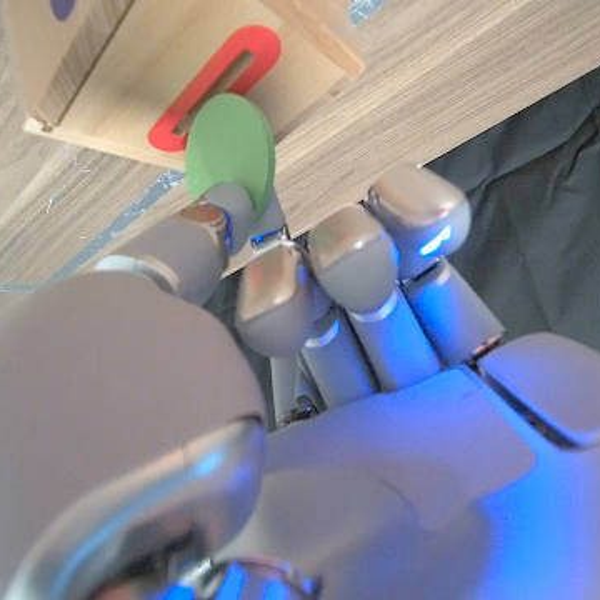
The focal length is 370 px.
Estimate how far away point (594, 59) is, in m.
0.375
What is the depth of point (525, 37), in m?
0.305
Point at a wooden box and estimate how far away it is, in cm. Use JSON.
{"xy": [122, 59], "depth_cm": 11.0}
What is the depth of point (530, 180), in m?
0.437
